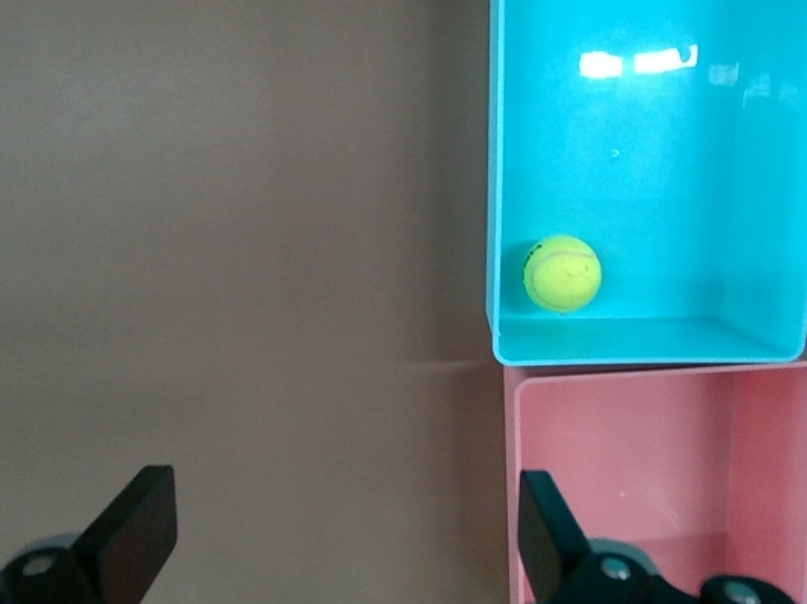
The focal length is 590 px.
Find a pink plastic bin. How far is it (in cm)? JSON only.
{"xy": [686, 465], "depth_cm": 56.9}
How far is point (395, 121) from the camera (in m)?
0.512
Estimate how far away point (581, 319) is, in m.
0.545
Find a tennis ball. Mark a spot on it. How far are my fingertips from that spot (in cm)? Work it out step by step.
Where the fingertips would meet: pixel (352, 483), depth ~ 16.4 cm
Tennis ball: pixel (562, 269), depth ~ 48.0 cm
Ahead = object depth - fingertip depth = 48.0 - 16.4 = 31.6 cm
Right of the fingertips ~ 15.2 cm
Down from the fingertips ~ -6.1 cm
Straight-line distance = sqrt(ahead**2 + right**2 + down**2) = sqrt(31.6**2 + 15.2**2 + (-6.1)**2) = 35.6 cm
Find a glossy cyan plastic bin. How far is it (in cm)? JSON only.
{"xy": [667, 43], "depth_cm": 50.0}
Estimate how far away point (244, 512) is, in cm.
58.3
